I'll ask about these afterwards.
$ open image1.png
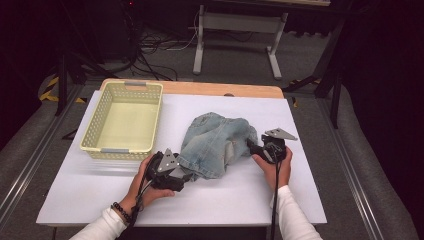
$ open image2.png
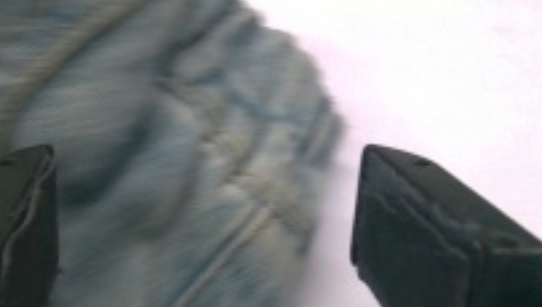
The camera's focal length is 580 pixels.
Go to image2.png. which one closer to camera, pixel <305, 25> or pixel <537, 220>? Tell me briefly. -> Pixel <537, 220>, by the look of it.
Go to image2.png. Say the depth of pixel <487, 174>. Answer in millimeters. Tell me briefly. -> Pixel <487, 174> sits about 177 mm away.
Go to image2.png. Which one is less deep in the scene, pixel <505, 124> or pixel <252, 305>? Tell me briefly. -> Pixel <252, 305> is closest.
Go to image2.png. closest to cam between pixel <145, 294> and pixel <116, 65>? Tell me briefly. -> The nearer one is pixel <145, 294>.
